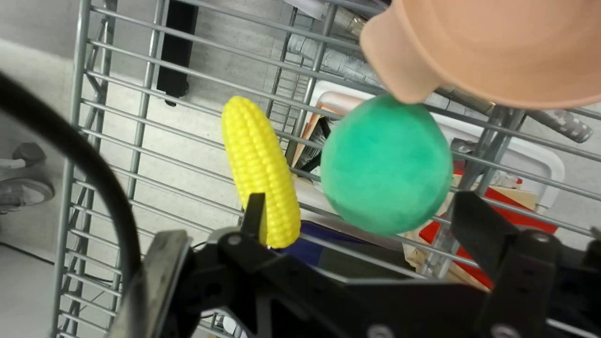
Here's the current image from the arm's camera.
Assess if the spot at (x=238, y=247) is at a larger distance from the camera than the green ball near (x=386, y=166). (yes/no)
No

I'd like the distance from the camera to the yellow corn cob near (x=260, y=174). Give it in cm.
19 centimetres

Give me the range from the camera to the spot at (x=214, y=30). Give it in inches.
36 inches

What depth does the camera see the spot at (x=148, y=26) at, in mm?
215 millimetres

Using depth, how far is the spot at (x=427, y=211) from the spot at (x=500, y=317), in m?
0.10 metres

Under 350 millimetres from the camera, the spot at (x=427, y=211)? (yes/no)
Yes

